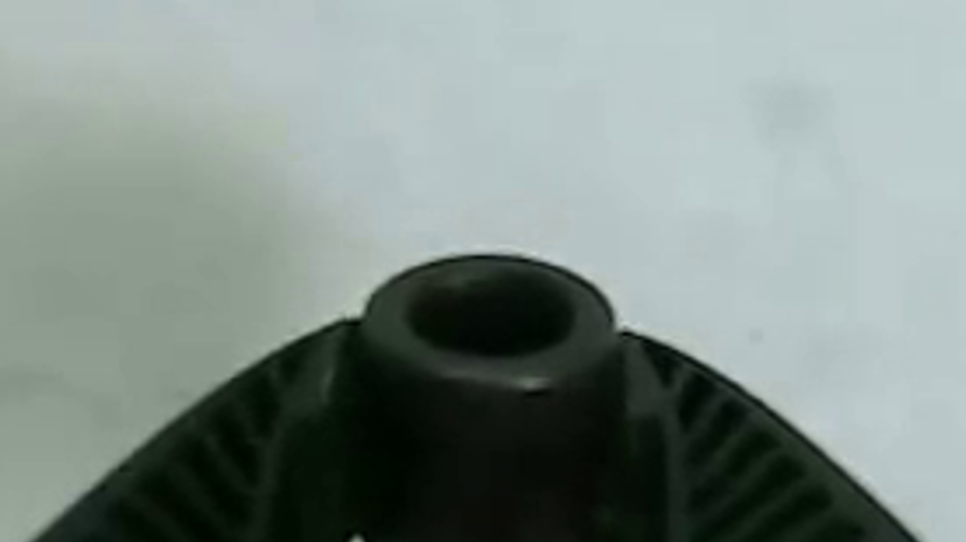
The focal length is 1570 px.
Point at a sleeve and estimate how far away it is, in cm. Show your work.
Pixel: (481, 540)
Opposite edges: (355, 507), (628, 507)
Span in pixels = 628 - 355 = 273 px
Real span ≈ 2.1 cm
Distance = focal length · real span / span in pixels = 1570 · 2.1 / 273 = 12.1 cm
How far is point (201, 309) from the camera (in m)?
0.15
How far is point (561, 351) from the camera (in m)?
0.12
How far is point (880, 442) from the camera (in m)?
0.17
